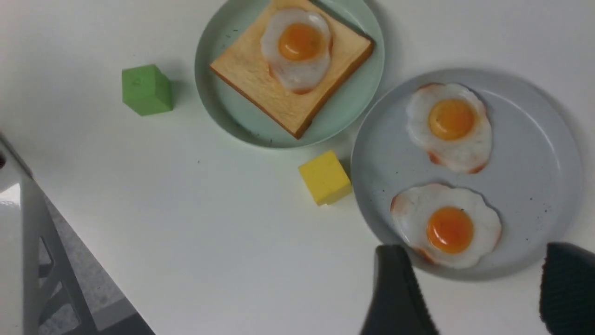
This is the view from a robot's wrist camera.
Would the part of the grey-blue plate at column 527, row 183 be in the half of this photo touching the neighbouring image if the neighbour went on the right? yes
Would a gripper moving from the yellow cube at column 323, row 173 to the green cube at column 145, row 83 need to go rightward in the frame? no
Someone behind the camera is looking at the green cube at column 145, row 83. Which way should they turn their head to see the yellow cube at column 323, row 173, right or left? right
